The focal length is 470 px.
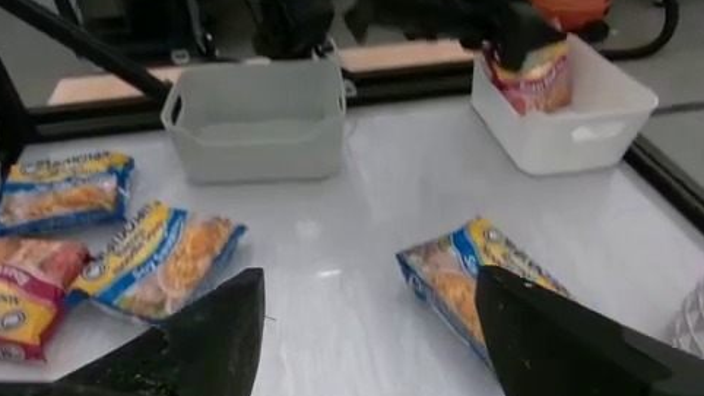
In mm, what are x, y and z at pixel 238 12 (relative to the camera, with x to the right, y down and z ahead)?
(-714, -1164, 2932)

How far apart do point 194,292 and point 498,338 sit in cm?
32.8

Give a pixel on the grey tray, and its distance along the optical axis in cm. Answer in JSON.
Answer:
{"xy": [256, 120], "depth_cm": 60.5}

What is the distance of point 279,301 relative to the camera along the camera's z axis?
1.327 ft

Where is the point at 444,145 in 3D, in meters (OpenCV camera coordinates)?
(0.112, -0.064, 0.584)

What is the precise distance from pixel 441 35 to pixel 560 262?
242 mm

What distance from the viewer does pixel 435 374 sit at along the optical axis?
35.7cm

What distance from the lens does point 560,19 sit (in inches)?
109.96

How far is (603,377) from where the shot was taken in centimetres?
6.6

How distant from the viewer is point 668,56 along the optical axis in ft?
8.821

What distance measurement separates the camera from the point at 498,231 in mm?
430

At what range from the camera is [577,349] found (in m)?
0.071

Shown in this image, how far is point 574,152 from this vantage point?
52.5 centimetres

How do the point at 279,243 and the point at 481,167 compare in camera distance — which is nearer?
the point at 279,243

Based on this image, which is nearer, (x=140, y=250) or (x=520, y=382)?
(x=520, y=382)

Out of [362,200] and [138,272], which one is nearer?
[138,272]

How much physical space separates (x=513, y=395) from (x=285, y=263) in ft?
1.178

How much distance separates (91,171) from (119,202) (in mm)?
56
